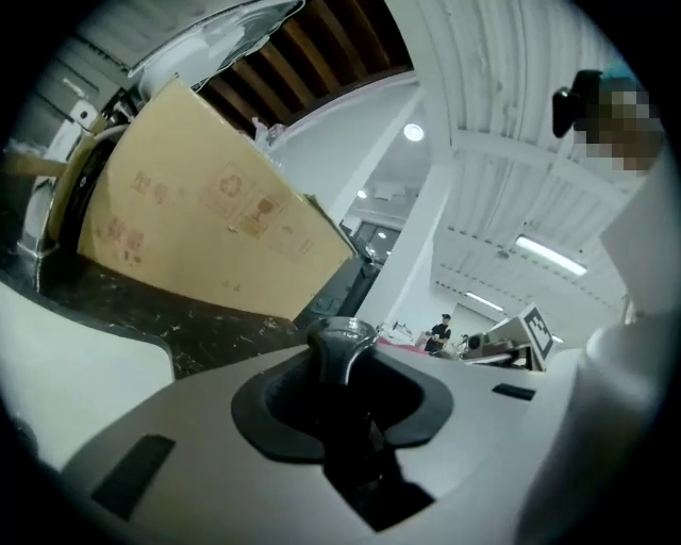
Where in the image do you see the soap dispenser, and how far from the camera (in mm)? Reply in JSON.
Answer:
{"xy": [343, 348], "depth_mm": 89}

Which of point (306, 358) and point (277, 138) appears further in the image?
point (277, 138)

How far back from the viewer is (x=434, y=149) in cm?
130.4

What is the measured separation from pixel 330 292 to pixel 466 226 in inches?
111.38

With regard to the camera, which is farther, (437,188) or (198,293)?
(437,188)

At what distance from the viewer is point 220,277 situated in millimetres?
244

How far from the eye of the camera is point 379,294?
51.30 inches

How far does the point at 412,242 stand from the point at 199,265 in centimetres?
142.9

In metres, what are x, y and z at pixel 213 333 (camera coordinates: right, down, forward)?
(-0.178, 0.095, 0.186)

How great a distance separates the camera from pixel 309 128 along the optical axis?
51.22 inches

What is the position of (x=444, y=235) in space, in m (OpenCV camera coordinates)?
(2.218, -0.660, 2.955)

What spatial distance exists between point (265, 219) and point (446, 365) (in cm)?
28.7

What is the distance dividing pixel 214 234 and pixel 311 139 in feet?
4.47

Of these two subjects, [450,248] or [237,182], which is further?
[450,248]

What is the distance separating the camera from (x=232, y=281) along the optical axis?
10.36 inches

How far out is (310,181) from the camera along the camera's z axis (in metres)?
0.83

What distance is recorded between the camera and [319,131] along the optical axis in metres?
1.12

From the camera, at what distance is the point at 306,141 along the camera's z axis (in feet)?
3.78
